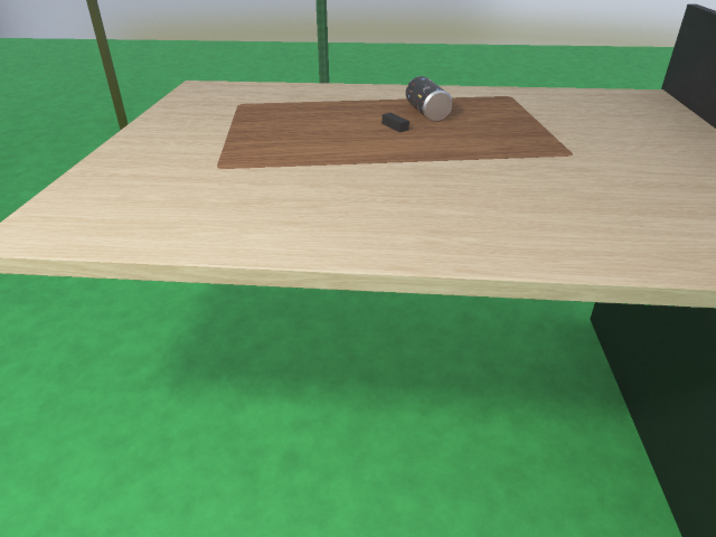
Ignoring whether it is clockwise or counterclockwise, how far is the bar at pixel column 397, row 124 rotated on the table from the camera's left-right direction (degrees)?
57
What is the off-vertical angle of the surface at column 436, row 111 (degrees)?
0
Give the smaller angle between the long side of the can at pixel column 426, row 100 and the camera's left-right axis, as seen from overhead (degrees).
76
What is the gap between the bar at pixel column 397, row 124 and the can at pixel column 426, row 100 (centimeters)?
5.0
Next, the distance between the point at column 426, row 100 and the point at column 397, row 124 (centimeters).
8.4
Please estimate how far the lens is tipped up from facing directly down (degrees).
56
